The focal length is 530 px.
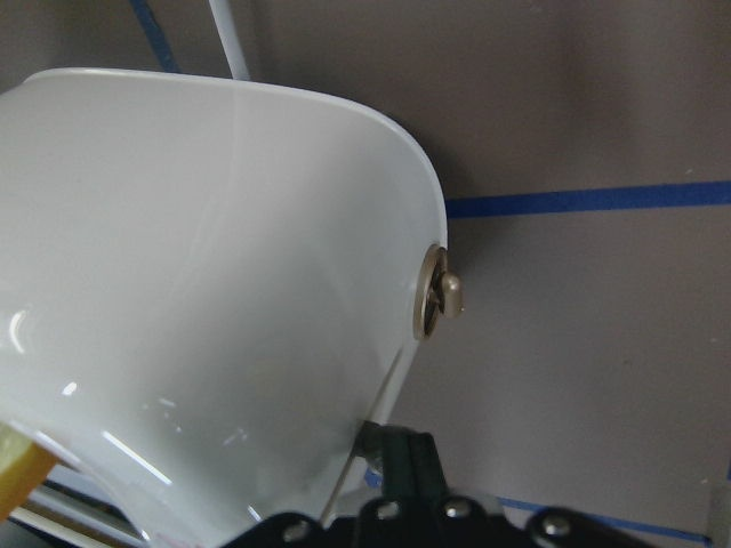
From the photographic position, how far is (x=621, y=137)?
0.20 metres

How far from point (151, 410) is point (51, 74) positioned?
0.629ft

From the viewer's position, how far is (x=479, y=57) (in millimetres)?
196

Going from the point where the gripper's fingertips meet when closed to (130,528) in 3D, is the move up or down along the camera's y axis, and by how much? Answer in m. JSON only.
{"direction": "down", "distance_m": 0.026}

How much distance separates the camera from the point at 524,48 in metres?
0.19

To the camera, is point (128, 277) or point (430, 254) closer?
point (128, 277)

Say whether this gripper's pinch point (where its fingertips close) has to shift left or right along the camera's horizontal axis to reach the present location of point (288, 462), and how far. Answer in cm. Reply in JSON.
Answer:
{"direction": "left", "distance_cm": 3.3}

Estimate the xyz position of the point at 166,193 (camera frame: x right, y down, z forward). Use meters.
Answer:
(-0.061, -0.023, 0.156)

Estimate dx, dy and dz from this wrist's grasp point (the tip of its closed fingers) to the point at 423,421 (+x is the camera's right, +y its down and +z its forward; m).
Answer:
(0.023, 0.041, 0.192)

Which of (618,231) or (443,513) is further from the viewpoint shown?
(618,231)

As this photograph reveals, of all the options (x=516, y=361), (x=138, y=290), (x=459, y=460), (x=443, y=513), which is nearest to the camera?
(x=443, y=513)

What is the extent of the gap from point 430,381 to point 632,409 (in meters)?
0.11

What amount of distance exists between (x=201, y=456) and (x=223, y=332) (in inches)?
1.16

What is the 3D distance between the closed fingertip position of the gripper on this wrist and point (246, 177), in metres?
0.10

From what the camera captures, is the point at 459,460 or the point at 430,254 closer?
the point at 430,254

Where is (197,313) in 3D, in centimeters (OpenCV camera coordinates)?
(-4.4, 1.1, 13.2)

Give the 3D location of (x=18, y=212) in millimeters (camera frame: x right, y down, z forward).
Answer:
(-102, -17, 151)

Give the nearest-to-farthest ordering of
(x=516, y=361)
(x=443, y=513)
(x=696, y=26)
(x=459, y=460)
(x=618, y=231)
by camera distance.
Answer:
(x=443, y=513), (x=696, y=26), (x=618, y=231), (x=516, y=361), (x=459, y=460)

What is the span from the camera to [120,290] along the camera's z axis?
5.18 inches

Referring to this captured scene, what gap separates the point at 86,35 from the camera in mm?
255

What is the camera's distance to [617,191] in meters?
0.21

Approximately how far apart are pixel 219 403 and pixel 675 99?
177mm

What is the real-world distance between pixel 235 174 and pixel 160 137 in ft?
0.12

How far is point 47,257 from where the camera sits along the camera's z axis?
0.14 meters

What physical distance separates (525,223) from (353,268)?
4.01 inches

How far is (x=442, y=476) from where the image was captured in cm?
13.0

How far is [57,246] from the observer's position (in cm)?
14.2
